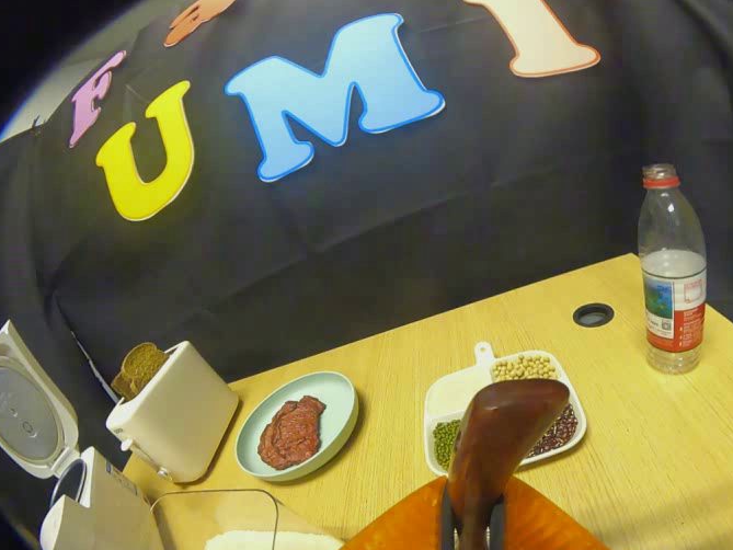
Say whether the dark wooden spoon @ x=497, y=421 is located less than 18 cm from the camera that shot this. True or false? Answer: True.
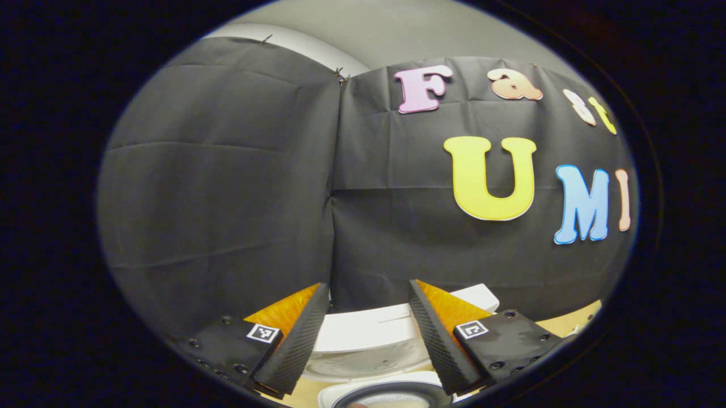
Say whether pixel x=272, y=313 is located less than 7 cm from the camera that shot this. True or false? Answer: False.
